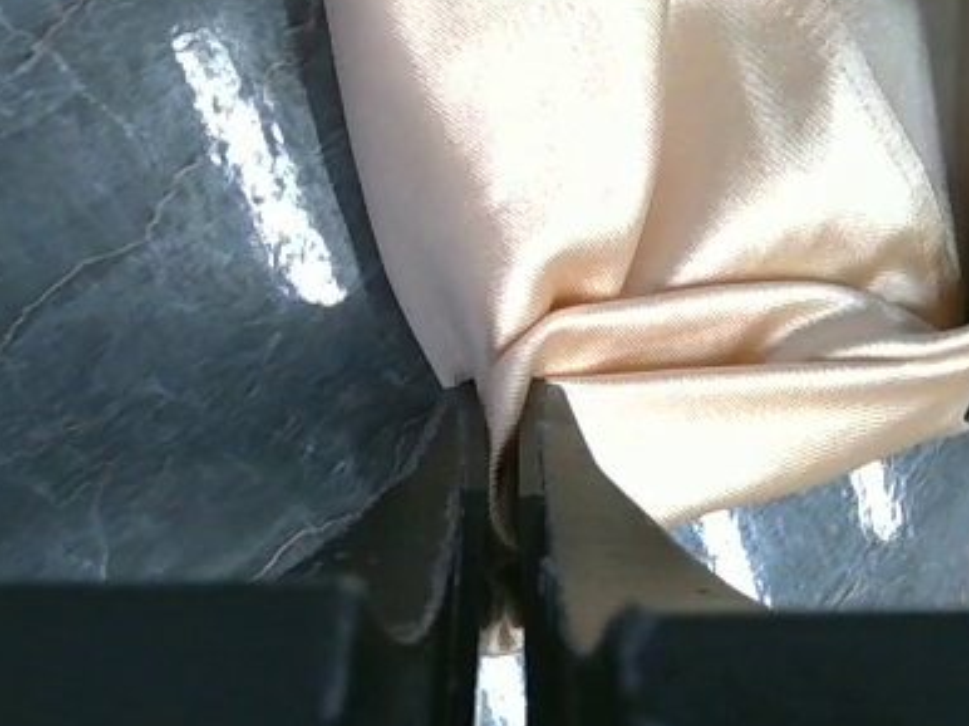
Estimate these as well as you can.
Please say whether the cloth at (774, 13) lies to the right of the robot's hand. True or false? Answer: True
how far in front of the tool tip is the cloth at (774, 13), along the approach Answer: ~6.1 cm
